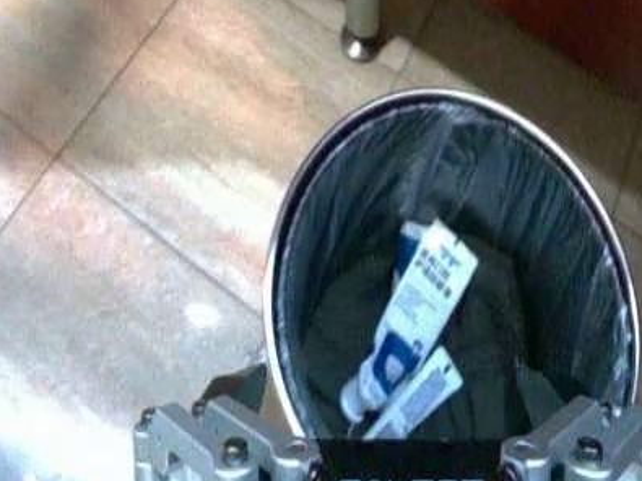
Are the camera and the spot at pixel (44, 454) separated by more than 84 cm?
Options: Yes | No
No

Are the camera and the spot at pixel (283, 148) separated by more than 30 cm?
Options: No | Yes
Yes

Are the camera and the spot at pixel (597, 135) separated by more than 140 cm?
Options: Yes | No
No

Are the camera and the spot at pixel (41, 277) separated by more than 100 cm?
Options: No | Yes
No

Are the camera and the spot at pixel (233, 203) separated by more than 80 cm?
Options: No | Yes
No

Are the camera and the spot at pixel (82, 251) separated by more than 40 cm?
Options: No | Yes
Yes

